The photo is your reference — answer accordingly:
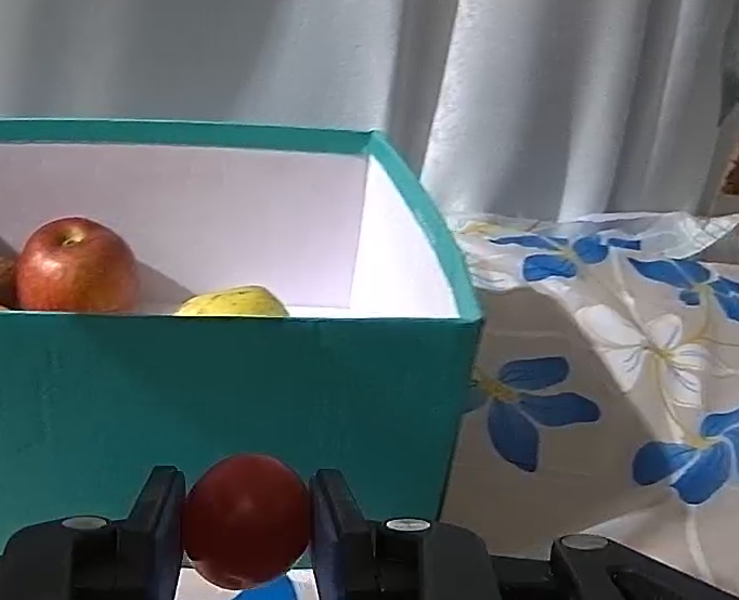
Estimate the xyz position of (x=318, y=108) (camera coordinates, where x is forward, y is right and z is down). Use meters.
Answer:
(0.584, -0.036, -0.140)

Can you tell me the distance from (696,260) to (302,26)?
13.92 inches

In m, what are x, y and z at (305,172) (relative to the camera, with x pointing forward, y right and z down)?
(0.431, -0.034, -0.068)

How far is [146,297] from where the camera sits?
1.477 ft

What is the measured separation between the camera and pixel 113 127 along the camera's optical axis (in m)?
0.403

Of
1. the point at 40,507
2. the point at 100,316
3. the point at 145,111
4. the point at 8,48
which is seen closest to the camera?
the point at 100,316

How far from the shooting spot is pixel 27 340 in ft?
0.746

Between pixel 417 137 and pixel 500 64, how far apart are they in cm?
8.5

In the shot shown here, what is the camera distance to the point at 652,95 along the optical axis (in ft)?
1.932

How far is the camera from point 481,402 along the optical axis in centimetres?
40.8

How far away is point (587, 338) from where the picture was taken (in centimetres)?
47.7

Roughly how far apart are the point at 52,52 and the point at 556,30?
35.8 centimetres

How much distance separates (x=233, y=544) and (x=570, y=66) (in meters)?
0.523

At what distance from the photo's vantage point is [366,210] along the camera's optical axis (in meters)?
0.440

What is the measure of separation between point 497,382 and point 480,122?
24.0cm

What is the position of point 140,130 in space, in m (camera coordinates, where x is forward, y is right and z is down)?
(0.407, -0.119, -0.090)

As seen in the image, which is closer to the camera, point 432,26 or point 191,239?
point 191,239

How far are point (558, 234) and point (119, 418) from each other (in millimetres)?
424

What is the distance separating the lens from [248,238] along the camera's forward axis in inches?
17.48

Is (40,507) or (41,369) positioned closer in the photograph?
(41,369)

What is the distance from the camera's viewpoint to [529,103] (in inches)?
22.89

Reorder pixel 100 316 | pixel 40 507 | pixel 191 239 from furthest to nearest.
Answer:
pixel 191 239 → pixel 40 507 → pixel 100 316

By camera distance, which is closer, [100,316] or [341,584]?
[341,584]
